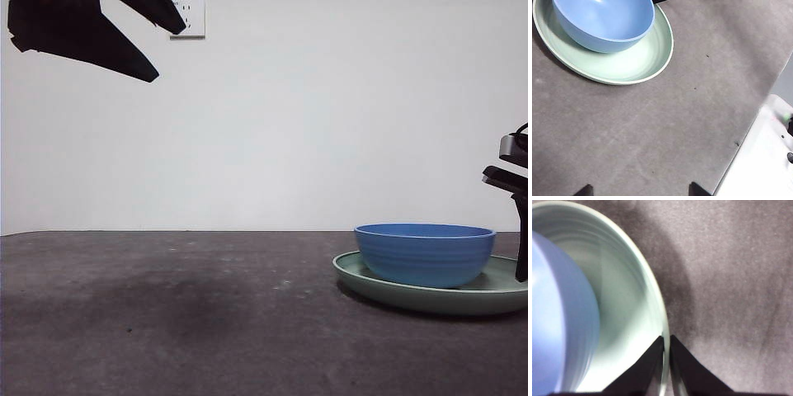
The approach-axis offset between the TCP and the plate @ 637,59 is 312 mm.
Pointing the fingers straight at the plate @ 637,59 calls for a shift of 7 mm left and 20 mm up.
